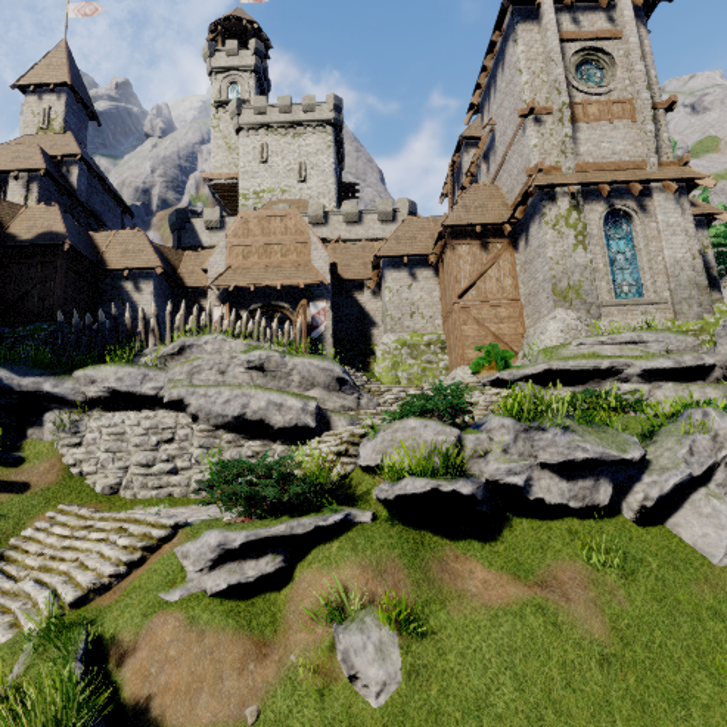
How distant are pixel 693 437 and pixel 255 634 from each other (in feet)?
28.8

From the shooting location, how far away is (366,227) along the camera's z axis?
135 feet

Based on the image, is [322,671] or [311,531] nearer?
[322,671]

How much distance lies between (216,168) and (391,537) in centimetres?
5158

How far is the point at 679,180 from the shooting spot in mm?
18919

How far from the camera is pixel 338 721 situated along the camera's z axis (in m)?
6.38

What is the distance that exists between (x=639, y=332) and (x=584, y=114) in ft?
33.2

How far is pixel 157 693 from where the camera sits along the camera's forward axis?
680 cm

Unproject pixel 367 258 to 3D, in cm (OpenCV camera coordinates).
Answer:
(21, -638, 2872)

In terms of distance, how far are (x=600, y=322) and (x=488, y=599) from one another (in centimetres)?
1331

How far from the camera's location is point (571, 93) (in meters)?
20.1

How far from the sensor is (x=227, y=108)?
52378 millimetres

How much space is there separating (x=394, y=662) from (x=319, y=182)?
47.2 m

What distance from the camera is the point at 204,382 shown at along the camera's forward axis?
15.4 meters

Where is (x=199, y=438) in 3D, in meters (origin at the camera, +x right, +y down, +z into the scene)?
(-5.13, 2.34, 14.61)

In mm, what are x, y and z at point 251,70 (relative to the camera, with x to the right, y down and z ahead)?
(-12816, -33297, 53098)

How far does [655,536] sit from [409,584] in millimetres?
4901

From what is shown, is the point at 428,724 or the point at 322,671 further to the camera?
the point at 322,671

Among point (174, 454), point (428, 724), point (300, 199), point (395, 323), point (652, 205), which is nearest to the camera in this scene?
point (428, 724)

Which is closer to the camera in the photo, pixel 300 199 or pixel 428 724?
pixel 428 724

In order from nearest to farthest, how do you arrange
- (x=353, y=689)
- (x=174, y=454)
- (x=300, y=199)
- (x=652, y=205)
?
(x=353, y=689) < (x=174, y=454) < (x=652, y=205) < (x=300, y=199)

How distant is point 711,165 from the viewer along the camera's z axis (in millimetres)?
75781

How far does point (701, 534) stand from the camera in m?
8.76
